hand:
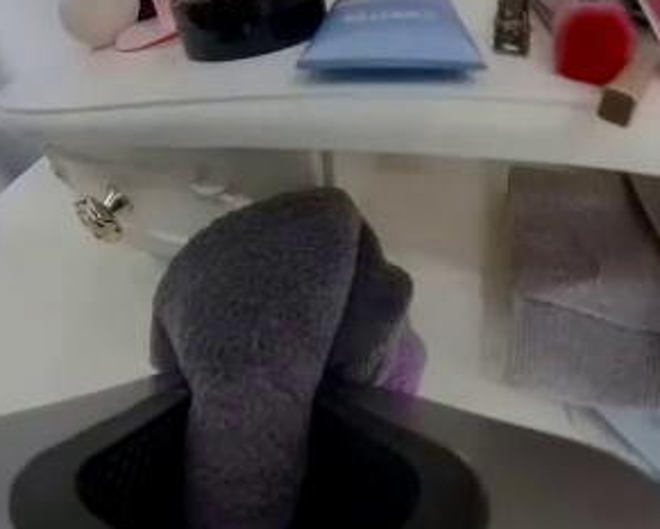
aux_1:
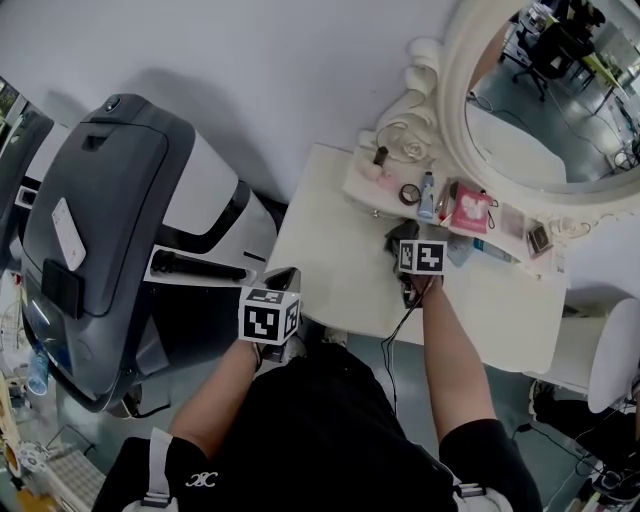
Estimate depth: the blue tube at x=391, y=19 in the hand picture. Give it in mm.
66mm
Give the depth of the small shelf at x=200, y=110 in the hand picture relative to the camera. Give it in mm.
73mm
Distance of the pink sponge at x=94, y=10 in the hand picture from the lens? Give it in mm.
108mm
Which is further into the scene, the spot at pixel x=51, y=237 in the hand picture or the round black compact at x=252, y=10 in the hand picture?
The spot at pixel x=51, y=237 in the hand picture
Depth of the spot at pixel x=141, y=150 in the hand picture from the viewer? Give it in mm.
101mm
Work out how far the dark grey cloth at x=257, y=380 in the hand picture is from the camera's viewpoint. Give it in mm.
81mm
